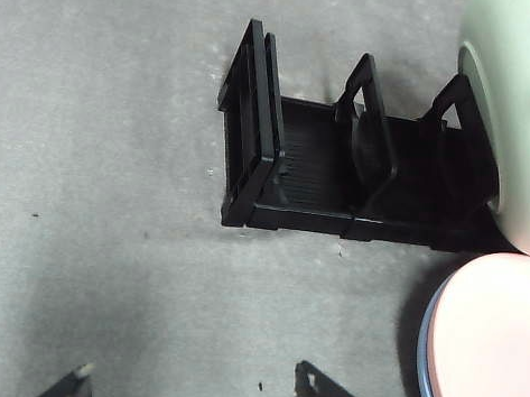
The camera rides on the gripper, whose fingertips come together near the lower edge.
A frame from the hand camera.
**If the hand keeps moving straight where it points, how far until the fingertips are level with the rack at [298, 168], in cm?**
The forward distance from the fingertips along the tool axis to the rack at [298, 168] is 29 cm.

**Along the line the hand is pointing, how far ahead of the fingertips does the green plate at [511, 122] lie, in cm?**
The forward distance from the fingertips along the tool axis to the green plate at [511, 122] is 20 cm.

**Shift needed to aim at the green plate at [511, 122], excluding any forward motion, in cm?**
To aim the arm at the green plate at [511, 122], jog it 18 cm right and 4 cm up.

**The rack at [298, 168] sideways from the fingers: how far, in cm?**
The side-to-side move that centers the gripper on the rack at [298, 168] is 8 cm right.

